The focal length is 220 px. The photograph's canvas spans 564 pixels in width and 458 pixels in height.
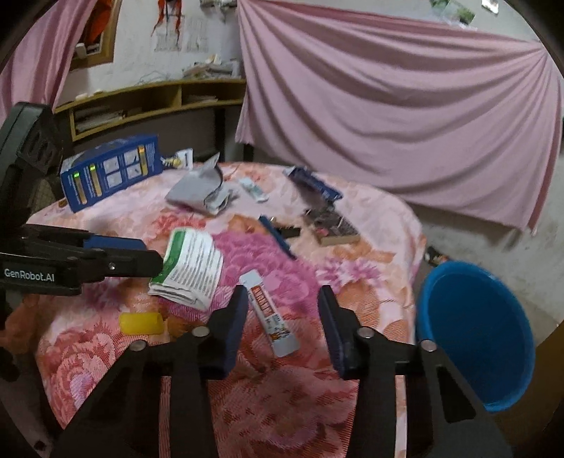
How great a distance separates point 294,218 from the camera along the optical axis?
10.59 inches

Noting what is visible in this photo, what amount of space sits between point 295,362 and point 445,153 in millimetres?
1039

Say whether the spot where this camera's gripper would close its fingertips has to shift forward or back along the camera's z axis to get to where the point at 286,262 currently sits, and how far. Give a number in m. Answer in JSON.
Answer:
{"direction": "forward", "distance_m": 0.055}

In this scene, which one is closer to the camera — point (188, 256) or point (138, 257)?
point (138, 257)

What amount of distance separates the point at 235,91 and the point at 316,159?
0.632 meters

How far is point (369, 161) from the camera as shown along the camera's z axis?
3.043ft

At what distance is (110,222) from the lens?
212 millimetres

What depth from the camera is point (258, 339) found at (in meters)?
0.124

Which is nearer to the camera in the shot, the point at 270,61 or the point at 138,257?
the point at 138,257

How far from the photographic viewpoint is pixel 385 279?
17.7 centimetres

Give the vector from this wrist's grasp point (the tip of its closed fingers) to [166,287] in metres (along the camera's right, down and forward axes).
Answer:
(-0.079, -0.001, 0.003)

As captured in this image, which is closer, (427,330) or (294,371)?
(294,371)

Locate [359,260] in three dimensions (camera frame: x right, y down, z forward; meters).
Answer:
(0.075, 0.024, 0.196)

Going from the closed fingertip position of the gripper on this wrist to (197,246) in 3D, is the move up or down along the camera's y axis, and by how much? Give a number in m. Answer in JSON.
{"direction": "up", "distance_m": 0.027}

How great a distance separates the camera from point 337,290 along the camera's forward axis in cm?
16.5

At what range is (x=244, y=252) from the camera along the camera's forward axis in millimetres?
191

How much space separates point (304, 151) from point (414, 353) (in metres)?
1.112

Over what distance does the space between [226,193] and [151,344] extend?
6.68 inches

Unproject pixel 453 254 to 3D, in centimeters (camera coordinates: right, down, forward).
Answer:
(98.6, 10.9, 94.0)

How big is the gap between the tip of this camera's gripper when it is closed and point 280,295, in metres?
0.028

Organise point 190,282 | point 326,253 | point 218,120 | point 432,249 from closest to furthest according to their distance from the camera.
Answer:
point 190,282 < point 326,253 < point 432,249 < point 218,120

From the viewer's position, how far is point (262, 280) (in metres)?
0.164

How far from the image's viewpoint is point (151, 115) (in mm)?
693

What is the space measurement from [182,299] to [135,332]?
0.136 feet

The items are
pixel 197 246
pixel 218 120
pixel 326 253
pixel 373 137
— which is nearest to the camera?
pixel 197 246

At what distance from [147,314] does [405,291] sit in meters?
0.209

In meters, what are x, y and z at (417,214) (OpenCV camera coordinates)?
(0.737, -0.112, 0.986)
